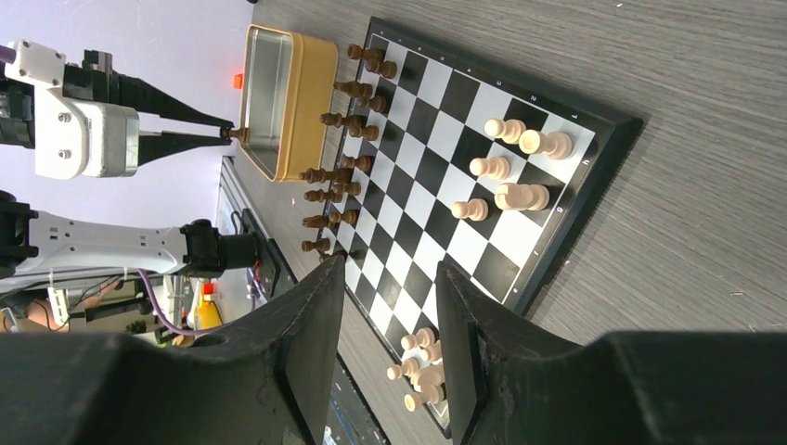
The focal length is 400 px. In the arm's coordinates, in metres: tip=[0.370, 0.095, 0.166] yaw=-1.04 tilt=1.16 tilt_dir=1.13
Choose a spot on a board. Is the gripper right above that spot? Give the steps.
Board: pixel (445, 120)
Spot straight below the gripper: (591, 249)
Gap right in the picture ~ -0.109 m
Gap up in the picture ~ 0.094 m
Picture right, in the arm's axes = (cos(yaw), sin(yaw)) = (cos(-1.04), sin(-1.04)) = (0.506, -0.862)
Picture up, in the arm's axes = (-sin(yaw), cos(yaw)) = (0.862, 0.506)
Move = gap right * picture right + gap up * picture up = -0.109 * (0.506, -0.862) + 0.094 * (0.862, 0.506) = (0.026, 0.142) m
Goal = tip + move = (0.370, 0.095) + (0.026, 0.142) = (0.396, 0.237) m
Length of the move = sqrt(0.026**2 + 0.142**2) = 0.144 m
Lined up (within 0.02 m)? 0.144 >= 0.02, so no
